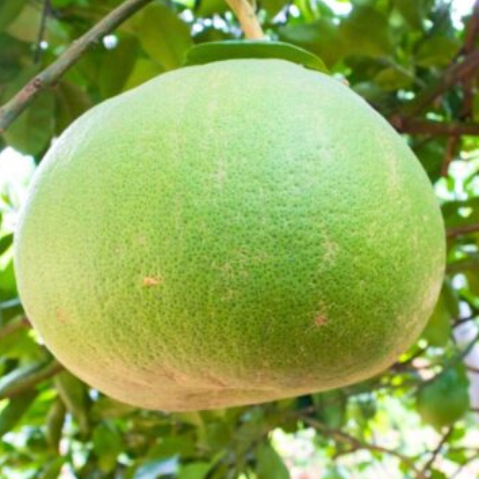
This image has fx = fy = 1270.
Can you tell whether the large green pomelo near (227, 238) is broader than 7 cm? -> yes
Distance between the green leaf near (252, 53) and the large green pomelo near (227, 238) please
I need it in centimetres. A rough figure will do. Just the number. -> 10
